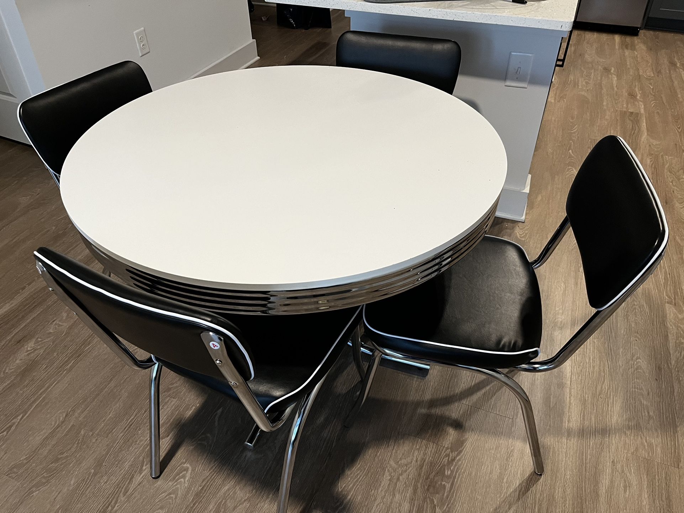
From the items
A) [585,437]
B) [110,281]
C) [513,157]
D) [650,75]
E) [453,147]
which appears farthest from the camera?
[650,75]

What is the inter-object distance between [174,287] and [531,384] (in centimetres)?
113

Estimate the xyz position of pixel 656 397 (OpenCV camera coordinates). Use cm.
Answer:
(93, 42, 145)

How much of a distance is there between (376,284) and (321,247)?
0.12 metres

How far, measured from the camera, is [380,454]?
1.33 m

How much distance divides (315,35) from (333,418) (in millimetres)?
3780

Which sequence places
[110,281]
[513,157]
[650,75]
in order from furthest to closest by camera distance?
[650,75]
[513,157]
[110,281]

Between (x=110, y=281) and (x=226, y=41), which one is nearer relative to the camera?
(x=110, y=281)

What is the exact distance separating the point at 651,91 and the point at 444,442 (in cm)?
288

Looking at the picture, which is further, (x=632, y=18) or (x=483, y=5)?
(x=632, y=18)

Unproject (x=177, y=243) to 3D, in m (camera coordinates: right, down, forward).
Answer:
(-0.30, -0.02, 0.88)

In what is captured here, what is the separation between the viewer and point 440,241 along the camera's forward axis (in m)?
0.87

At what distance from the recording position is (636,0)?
12.4ft

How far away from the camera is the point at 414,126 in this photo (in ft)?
3.98

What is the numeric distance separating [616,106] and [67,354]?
10.2 ft

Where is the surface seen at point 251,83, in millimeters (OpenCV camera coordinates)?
(-271, -517, 1464)

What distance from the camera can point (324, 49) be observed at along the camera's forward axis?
4.00m

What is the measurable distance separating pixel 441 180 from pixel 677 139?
231 centimetres

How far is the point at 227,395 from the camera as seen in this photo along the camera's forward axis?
3.24ft

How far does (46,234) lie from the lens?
2.09 metres

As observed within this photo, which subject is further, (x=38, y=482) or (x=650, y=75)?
(x=650, y=75)

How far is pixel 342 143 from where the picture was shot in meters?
1.15

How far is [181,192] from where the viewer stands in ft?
3.30
